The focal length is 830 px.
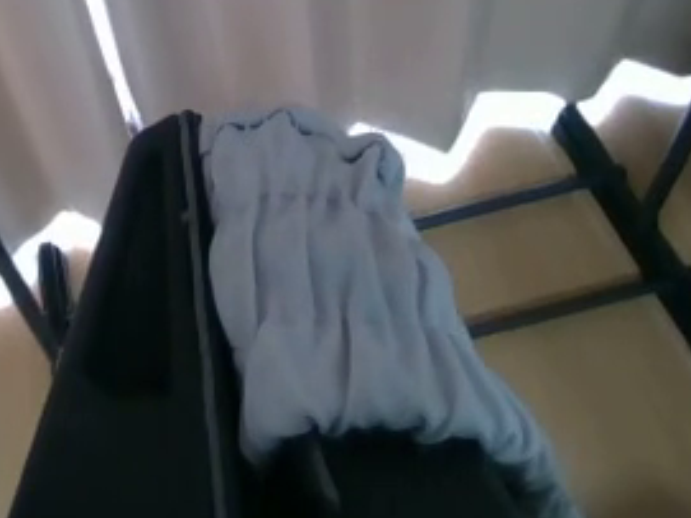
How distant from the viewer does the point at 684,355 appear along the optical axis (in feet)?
3.515

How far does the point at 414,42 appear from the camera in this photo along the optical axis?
3.302 ft

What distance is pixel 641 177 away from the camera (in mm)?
1182

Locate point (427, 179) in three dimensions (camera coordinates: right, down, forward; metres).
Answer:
(0.105, -0.110, 1.188)

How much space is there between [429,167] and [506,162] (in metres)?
0.101

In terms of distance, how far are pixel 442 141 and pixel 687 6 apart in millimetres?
337

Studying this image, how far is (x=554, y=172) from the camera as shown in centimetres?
119.2

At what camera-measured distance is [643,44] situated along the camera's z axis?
1.169 metres

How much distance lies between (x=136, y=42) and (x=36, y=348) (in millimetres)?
440

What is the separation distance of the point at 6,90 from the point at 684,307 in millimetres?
829

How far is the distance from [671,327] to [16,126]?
808 mm

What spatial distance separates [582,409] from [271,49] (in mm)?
536

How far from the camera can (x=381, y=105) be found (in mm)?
1097

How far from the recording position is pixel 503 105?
1.200 metres

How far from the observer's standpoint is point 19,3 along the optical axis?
77.1 centimetres

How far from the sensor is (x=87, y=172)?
1.002m

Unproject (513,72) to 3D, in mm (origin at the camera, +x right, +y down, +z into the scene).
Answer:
(212, -244, 1137)

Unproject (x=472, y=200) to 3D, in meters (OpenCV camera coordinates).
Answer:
(0.162, -0.081, 1.169)
